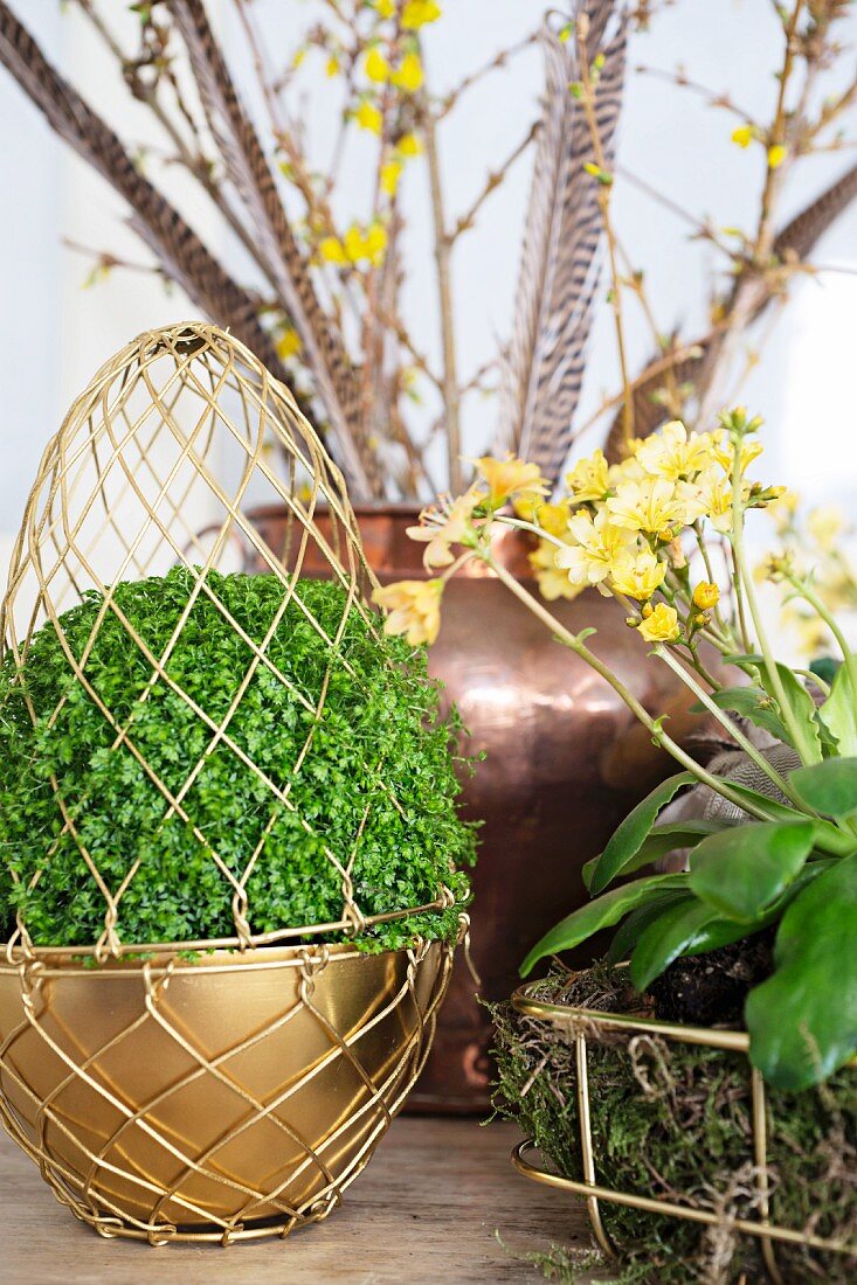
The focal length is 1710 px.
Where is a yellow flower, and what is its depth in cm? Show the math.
Location: (446, 527)
Edges: (422, 560), (477, 486)
Apparent span = sqrt((477 - 422)^2 + (560 - 486)^2) = 92 px
Physical span ≈ 2.9 cm
Depth = focal length * physical span / apparent span = 1710 * 2.9 / 92 = 53.9 cm
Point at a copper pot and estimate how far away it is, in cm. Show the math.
Location: (523, 768)
Edges: (486, 1106), (517, 536)
Apparent span = sqrt((517 - 486)^2 + (1106 - 536)^2) = 571 px
Physical span ≈ 22.1 cm
Depth = focal length * physical span / apparent span = 1710 * 22.1 / 571 = 66.2 cm
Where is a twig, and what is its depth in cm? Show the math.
Location: (447, 304)
Edges: (427, 111), (455, 492)
Apparent span = sqrt((455 - 427)^2 + (492 - 111)^2) = 382 px
Physical span ≈ 17.2 cm
Depth = focal length * physical span / apparent span = 1710 * 17.2 / 382 = 77.0 cm
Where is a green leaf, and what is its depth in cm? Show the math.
Location: (599, 915)
Edges: (522, 964), (686, 875)
Apparent span = sqrt((686 - 522)^2 + (964 - 875)^2) = 187 px
Physical span ≈ 5.6 cm
Depth = focal length * physical span / apparent span = 1710 * 5.6 / 187 = 51.2 cm
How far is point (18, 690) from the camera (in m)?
0.534
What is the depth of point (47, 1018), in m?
0.507
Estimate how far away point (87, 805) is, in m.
0.508
